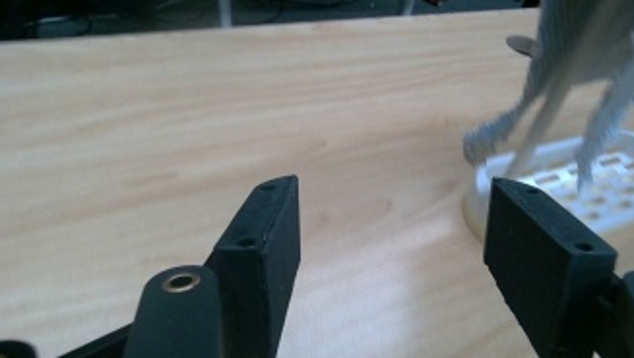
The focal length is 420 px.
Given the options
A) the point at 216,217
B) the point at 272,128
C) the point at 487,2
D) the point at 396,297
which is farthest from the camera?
the point at 487,2

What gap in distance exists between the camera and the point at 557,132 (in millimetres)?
332

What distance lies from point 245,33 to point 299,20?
153.5cm

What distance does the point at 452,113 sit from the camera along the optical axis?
1.097 ft

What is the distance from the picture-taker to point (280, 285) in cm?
8.4

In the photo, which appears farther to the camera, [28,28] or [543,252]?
[28,28]

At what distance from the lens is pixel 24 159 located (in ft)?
0.864

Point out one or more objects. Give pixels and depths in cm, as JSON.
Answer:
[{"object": "tray", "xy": [623, 194], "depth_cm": 27.3}]

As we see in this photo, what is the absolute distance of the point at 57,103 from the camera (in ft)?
0.989

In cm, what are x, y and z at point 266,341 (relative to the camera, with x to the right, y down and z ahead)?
(-0.9, 3.0, 7.8)

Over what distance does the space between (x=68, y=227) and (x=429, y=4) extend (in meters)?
2.195

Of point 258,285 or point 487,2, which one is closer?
point 258,285

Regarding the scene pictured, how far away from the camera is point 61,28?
1.595 meters

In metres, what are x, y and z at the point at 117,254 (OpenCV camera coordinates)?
(-0.101, 0.039, 0.222)

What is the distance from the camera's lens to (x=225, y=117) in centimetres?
30.7

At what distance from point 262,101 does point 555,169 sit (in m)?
0.215

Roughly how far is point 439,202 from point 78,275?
0.202 metres

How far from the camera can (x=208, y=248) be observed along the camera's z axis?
22.8cm
